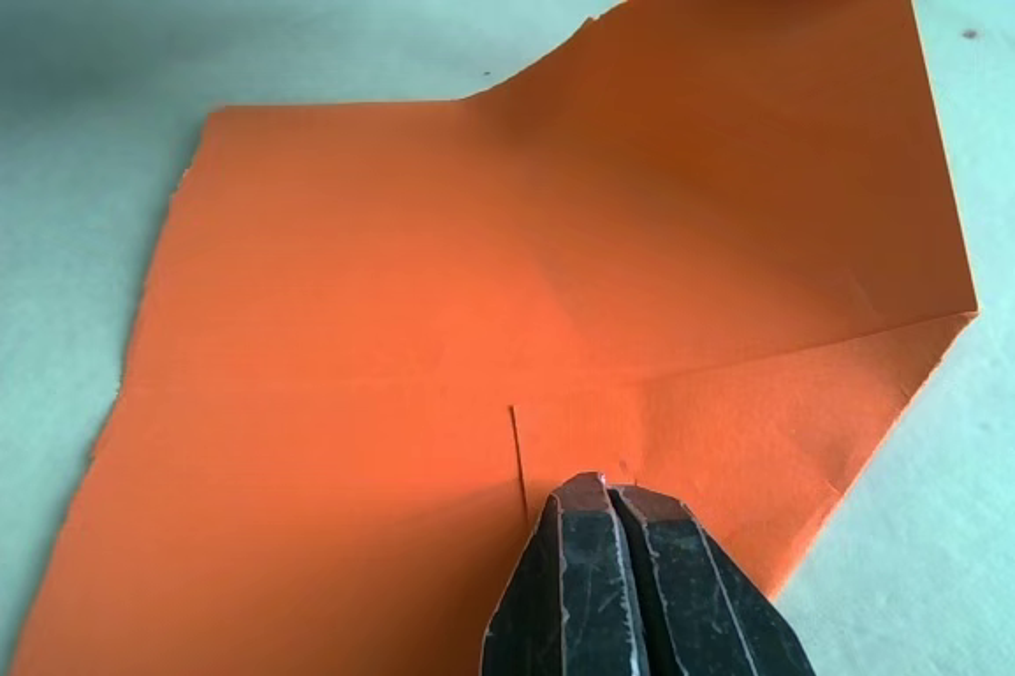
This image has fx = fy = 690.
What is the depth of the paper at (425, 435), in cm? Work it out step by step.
True size ≈ 16.2 cm
Edges: (61, 533), (971, 289)
Size in the image = √((971 - 61)² + (533 - 289)²) = 942 px
Depth = focal length × true size / size in the image = 690 × 16.2 / 942 = 11.9 cm
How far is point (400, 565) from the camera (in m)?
0.10
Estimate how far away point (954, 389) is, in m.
0.12
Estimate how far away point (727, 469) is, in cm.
10.7
